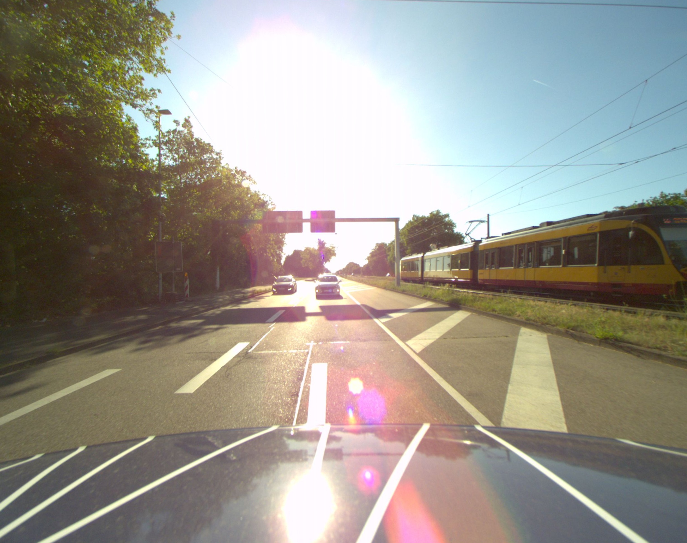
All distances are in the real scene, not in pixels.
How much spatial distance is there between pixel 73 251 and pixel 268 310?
7695 mm

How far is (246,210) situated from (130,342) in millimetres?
22756

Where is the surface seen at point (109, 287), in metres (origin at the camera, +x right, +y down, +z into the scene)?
(-11.46, 0.80, 13.65)

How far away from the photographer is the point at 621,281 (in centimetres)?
1142

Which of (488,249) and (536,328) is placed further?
(488,249)

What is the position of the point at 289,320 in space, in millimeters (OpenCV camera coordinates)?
(-1990, 1781, 10492)

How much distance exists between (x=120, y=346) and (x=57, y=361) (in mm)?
1578

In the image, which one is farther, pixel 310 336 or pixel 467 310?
pixel 467 310

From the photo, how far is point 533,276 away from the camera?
52.6ft

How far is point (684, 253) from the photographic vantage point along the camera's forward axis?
11.0m

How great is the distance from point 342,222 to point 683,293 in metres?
19.6

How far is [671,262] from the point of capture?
1027cm

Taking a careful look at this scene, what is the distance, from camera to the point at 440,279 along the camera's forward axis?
2884 centimetres

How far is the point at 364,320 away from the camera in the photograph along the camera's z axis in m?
10.8

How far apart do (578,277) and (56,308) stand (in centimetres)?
2112

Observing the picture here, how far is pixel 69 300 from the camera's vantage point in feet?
35.1

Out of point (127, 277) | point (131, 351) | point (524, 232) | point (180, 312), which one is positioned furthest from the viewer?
point (524, 232)

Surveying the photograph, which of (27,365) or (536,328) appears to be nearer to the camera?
(27,365)

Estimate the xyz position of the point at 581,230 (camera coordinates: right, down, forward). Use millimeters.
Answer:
(10266, -1774, 13365)

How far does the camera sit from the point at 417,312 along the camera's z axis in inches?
495

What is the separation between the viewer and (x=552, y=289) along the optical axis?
1476 centimetres

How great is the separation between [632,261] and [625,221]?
148 cm

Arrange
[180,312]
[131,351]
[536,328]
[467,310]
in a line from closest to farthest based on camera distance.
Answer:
[131,351]
[536,328]
[467,310]
[180,312]
